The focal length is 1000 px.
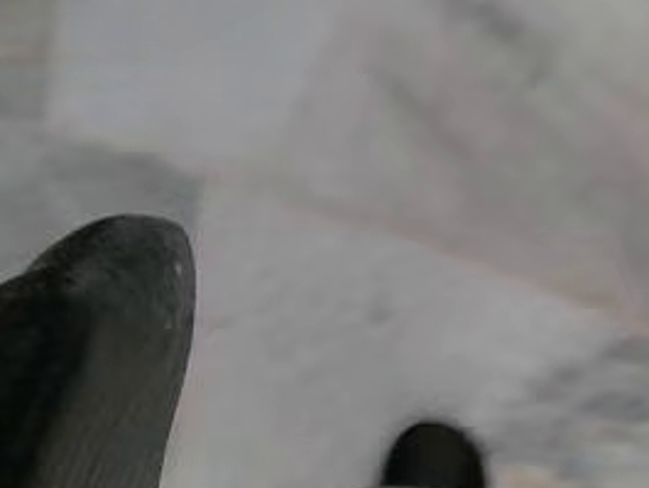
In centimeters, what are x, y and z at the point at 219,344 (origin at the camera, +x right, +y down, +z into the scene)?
(-6.9, 6.6, 66.3)

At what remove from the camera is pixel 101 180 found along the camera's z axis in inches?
27.50

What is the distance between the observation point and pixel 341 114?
2.208 feet

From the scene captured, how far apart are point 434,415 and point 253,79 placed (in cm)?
25.9

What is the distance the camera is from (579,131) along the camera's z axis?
2.115ft

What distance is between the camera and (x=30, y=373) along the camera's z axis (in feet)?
0.218

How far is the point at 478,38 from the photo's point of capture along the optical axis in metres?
0.664

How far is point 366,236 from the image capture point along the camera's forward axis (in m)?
0.658

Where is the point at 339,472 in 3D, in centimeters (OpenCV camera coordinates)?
(1.0, 14.3, 63.6)

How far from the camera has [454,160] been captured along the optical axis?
656 millimetres

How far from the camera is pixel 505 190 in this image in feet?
2.122

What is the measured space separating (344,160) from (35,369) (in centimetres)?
60.5

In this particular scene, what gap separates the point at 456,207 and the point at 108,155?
0.808ft

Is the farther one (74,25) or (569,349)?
(74,25)

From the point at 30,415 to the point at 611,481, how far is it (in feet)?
1.945

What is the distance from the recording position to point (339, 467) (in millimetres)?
637

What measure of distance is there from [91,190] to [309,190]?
15.5cm

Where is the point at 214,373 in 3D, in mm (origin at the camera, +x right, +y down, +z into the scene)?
(-72, 85, 660)

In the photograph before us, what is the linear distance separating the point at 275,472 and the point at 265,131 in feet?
0.740

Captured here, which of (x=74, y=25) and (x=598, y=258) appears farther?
(x=74, y=25)
